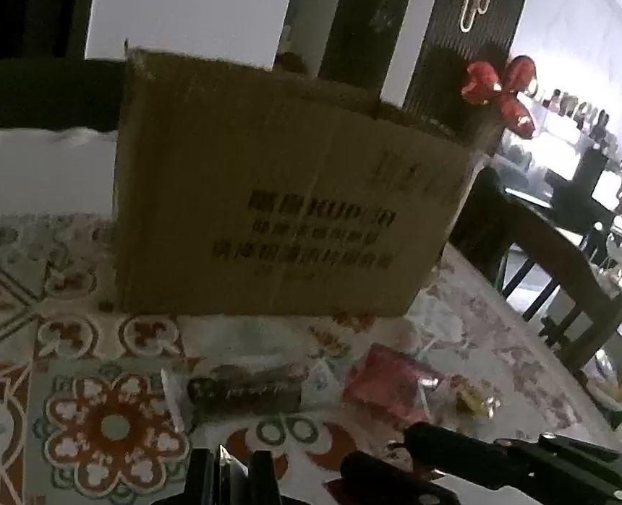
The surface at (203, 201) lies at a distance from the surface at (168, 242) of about 32mm.
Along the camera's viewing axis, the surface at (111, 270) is 303mm out.
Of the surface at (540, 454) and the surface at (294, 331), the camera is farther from the surface at (294, 331).
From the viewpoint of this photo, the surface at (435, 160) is 283mm away.
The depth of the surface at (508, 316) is 450mm.
